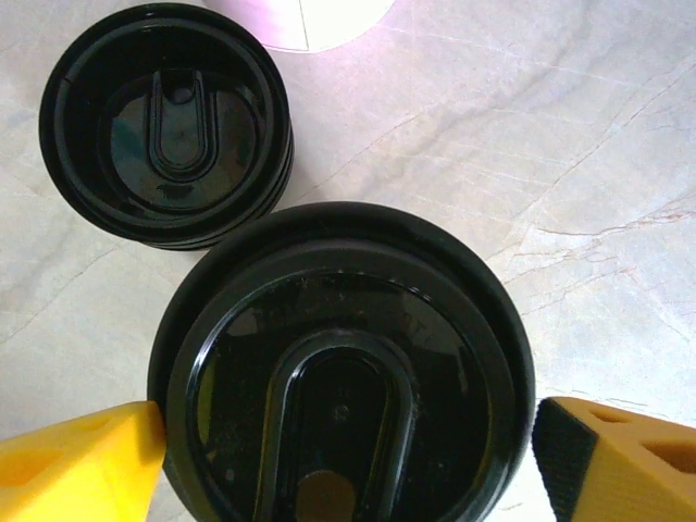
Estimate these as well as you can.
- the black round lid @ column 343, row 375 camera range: 9 cm
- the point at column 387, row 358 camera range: 9 cm
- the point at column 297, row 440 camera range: 9 cm
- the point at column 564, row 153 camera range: 20 cm
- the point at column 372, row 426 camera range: 9 cm
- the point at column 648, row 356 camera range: 21 cm
